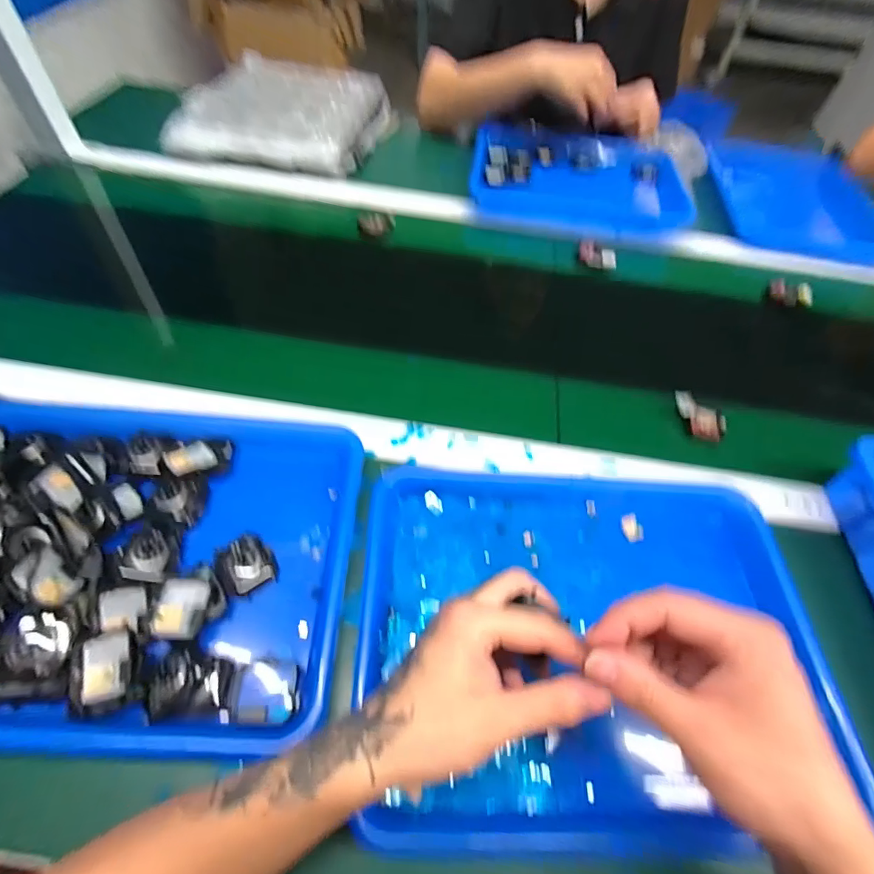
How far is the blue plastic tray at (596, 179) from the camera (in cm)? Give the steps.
Edge pixels: (469, 172), (694, 202)
Actual size ≈ 37.6 cm
Size in the image = sqrt((694 - 469)^2 + (202 - 172)^2) = 227 px
Focal length ≈ 460 px
Distance from the camera = focal length * actual size / size in the image = 460 * 37.6 / 227 = 76.2 cm
